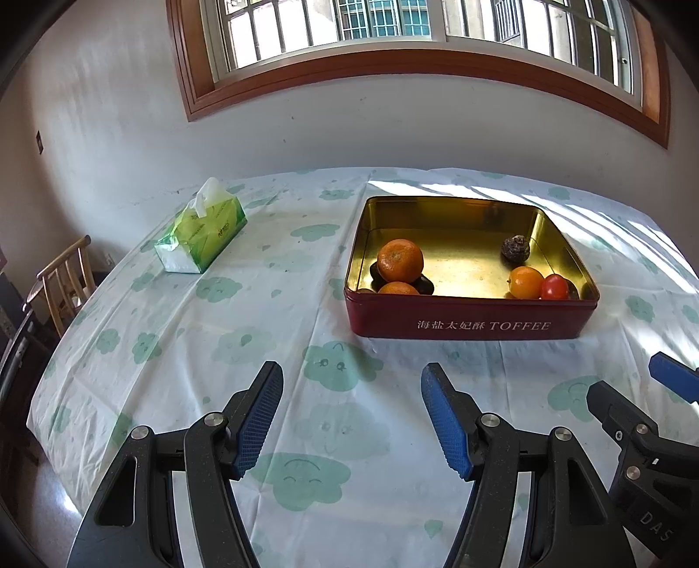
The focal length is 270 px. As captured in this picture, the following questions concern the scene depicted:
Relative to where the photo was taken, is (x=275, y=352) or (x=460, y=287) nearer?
(x=275, y=352)

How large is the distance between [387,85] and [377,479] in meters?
0.71

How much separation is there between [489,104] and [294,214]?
53.2 centimetres

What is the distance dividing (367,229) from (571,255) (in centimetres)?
24.5

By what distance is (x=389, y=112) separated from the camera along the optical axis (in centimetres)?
54.2

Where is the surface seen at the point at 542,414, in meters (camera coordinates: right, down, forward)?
(0.148, 0.092, 0.153)

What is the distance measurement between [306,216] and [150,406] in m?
0.34

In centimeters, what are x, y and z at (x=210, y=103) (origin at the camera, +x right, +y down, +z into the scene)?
(-42.1, -57.5, 56.8)

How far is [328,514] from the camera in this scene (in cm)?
13.0

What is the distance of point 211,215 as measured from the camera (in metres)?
0.35

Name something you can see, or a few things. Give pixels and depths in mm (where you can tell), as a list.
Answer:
- green tissue box [202,232]: 331 mm
- wooden chair [66,280]

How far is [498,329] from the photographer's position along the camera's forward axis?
0.20 metres

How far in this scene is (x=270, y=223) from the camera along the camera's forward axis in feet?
1.33

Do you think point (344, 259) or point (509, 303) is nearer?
point (509, 303)

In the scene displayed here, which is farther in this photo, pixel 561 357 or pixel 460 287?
pixel 460 287

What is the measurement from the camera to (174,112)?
60.0 cm

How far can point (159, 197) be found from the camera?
2.862 ft

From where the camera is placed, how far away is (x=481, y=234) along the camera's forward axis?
32.2cm
